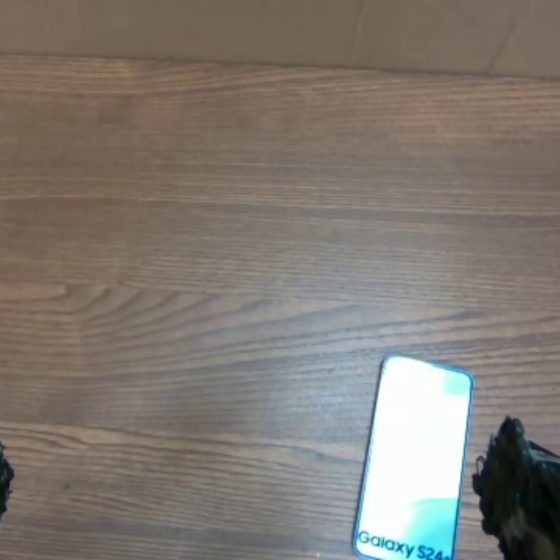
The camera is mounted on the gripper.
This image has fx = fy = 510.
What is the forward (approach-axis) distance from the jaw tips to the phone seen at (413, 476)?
Around 22.0 cm
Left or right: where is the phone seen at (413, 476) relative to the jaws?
Right
